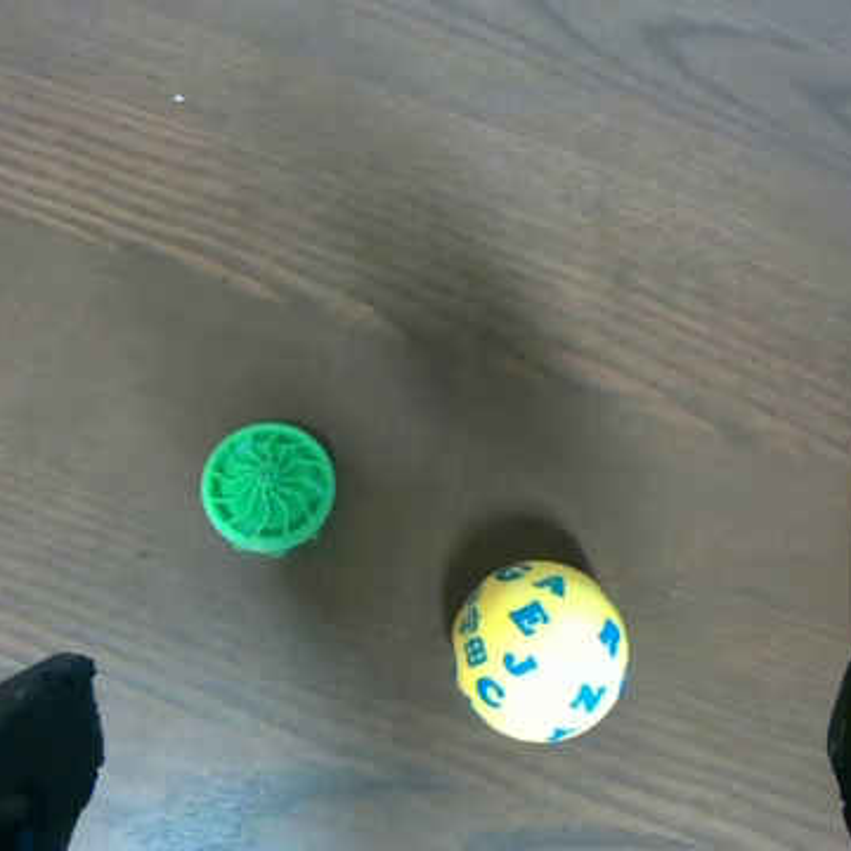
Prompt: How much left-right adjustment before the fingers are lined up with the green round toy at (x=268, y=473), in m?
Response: left 0.074 metres

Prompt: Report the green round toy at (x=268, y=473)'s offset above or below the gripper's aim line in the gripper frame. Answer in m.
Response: down 0.078 metres

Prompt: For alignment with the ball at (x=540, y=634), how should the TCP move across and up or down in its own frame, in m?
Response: right 0.030 metres and down 0.108 metres

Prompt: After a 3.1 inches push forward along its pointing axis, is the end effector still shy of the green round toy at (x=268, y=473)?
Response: yes

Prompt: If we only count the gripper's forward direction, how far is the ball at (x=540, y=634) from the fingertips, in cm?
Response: approx. 13.5 centimetres

